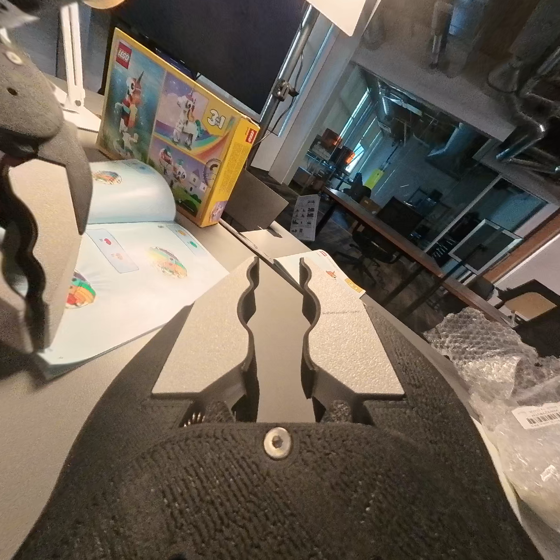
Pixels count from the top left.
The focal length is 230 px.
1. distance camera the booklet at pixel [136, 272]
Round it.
20 centimetres.
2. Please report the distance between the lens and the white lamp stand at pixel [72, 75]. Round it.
34 centimetres.
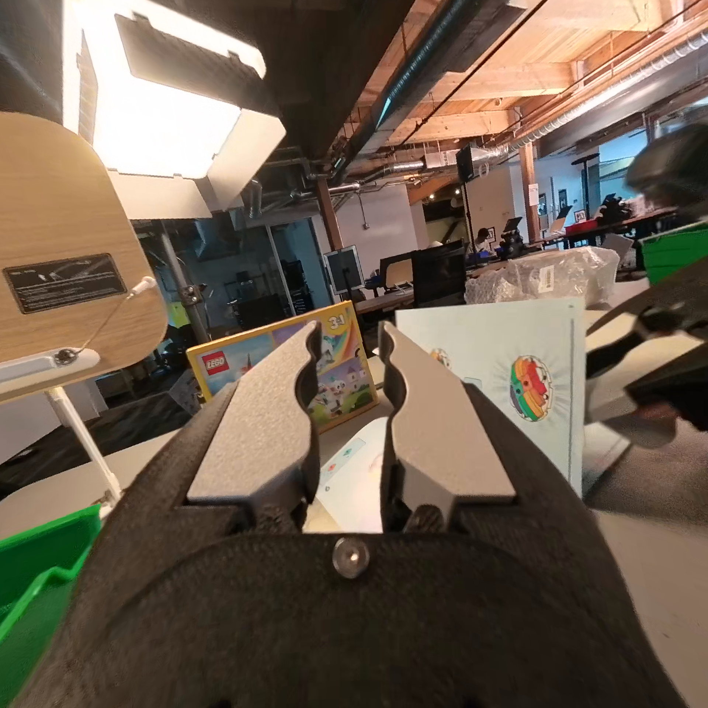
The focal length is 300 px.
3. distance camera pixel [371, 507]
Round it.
22 centimetres.
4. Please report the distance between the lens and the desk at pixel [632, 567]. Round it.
15 centimetres.
